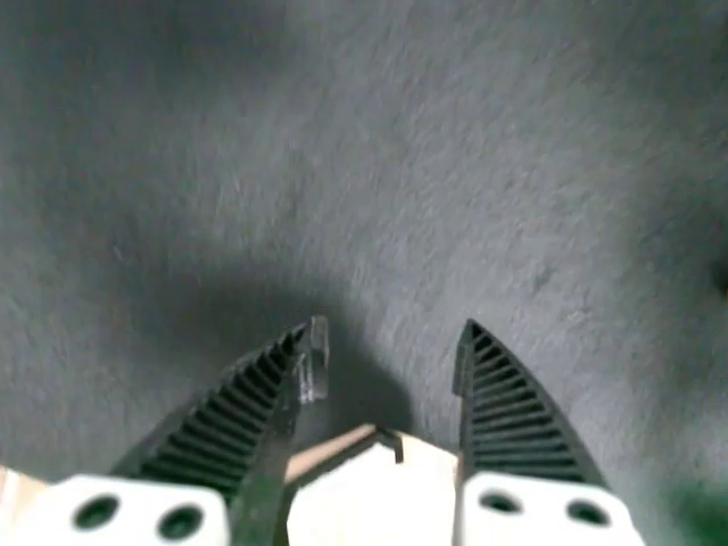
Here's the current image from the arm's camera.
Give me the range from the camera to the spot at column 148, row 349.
I'd estimate 225 mm.
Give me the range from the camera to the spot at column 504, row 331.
I'd estimate 220 mm.
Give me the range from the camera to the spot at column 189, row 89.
I'd estimate 192 mm.
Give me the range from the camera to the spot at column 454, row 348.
I'd estimate 223 mm.
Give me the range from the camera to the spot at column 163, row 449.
I'd estimate 84 mm.
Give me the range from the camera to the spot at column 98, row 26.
I'd estimate 187 mm.
